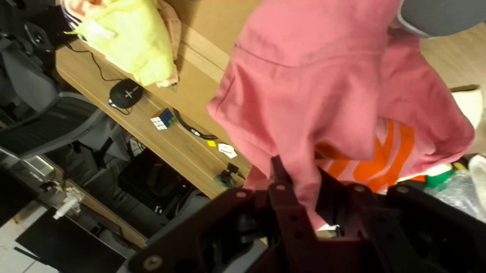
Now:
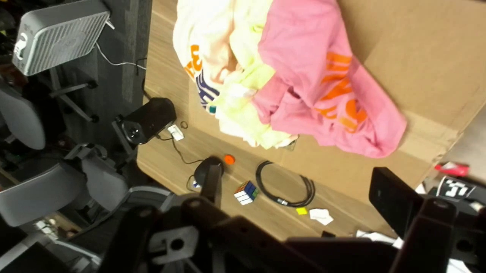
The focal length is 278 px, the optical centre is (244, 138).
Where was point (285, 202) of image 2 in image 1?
[198, 133]
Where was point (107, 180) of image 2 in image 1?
[32, 79]
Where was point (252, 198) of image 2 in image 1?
[166, 125]
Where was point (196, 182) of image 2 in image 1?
[112, 101]
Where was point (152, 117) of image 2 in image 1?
[61, 24]
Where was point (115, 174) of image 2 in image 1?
[42, 75]
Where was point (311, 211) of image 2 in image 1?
[219, 145]
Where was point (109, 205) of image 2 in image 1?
[37, 105]
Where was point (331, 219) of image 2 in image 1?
[235, 154]
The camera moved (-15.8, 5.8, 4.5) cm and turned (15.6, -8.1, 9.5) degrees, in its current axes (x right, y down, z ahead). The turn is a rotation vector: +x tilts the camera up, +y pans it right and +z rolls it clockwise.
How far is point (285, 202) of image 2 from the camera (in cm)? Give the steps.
Match in image 1: (198, 133)
Lens distortion: small
Without the rotation = (198, 133) rotated by (-15.6, 8.1, -9.5) degrees = (243, 214)
Disparity in x = 243 - 285 = -42 px
Pixels from centre = 243 - 244 = -1 px
Depth = (focal length * move right - pixels from centre * move ahead) / disparity = (278 * (-15.8) - (-1) * 4.5) / (-42) = (-4392.4 - (-4.5)) / (-42) = -4387.9 / (-42) = 104.5 cm
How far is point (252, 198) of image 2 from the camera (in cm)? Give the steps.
Match in image 1: (166, 125)
Lens distortion: small
Without the rotation = (166, 125) rotated by (-15.6, 8.1, -9.5) degrees = (211, 211)
Disparity in x = 211 - 252 = -41 px
Pixels from centre = 211 - 244 = -33 px
Depth = (focal length * move right - pixels from centre * move ahead) / disparity = (278 * (-15.8) - (-33) * 4.5) / (-41) = (-4392.4 - (-148.5)) / (-41) = -4243.9 / (-41) = 103.5 cm
